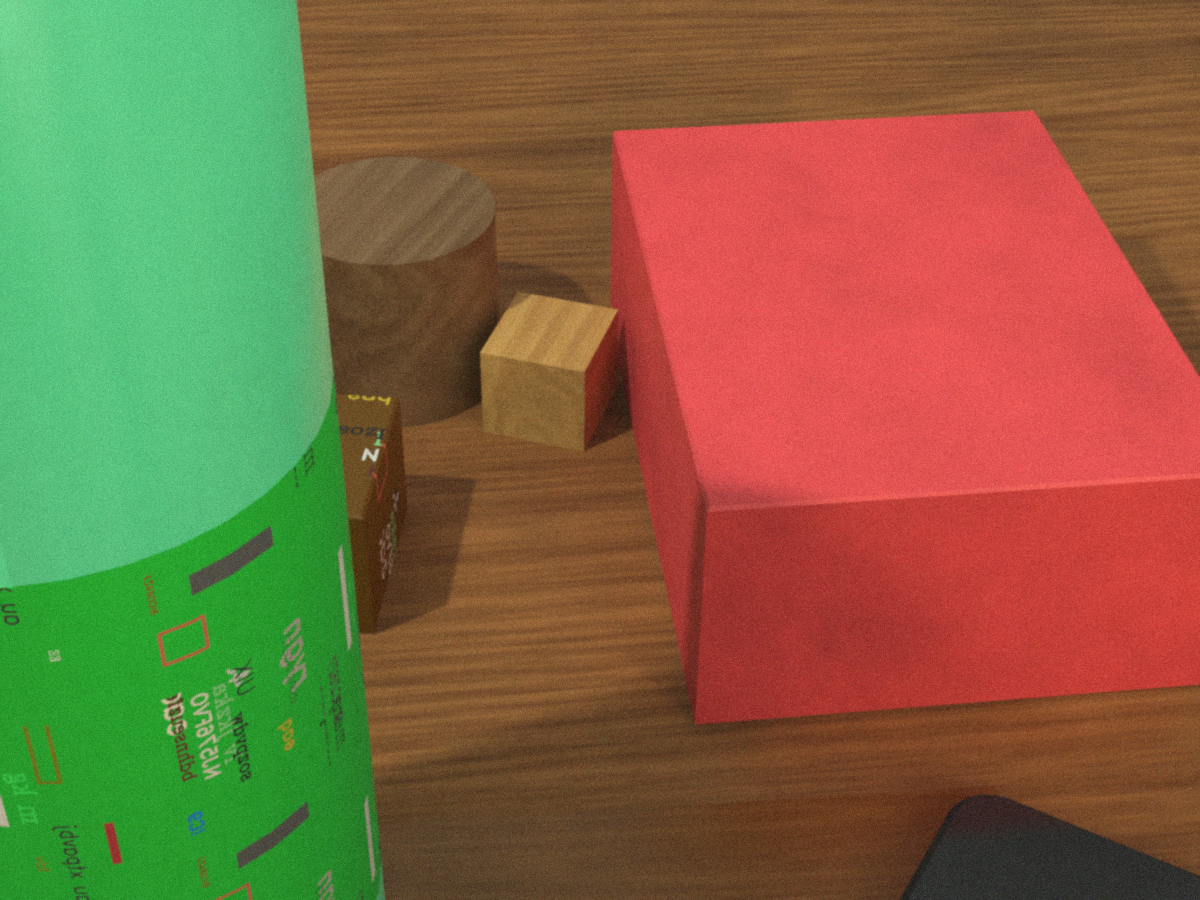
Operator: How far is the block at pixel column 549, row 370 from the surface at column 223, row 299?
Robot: The block at pixel column 549, row 370 and the surface at column 223, row 299 sit about 27.3 centimeters from each other.
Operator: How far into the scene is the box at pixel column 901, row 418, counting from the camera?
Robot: The range from the camera to the box at pixel column 901, row 418 is 43.2 centimeters.
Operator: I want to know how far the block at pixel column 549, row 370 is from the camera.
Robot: The camera is separated from the block at pixel column 549, row 370 by 51.7 centimeters.
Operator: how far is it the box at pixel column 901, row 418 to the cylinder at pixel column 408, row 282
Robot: The estimated distance from the cylinder at pixel column 408, row 282 to the box at pixel column 901, row 418 is 14.9 centimeters.
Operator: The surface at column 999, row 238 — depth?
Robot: From the viewpoint of this photo, the surface at column 999, row 238 is 49.4 centimeters away.
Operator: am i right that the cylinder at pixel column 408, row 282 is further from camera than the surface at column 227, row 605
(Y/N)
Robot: Y.
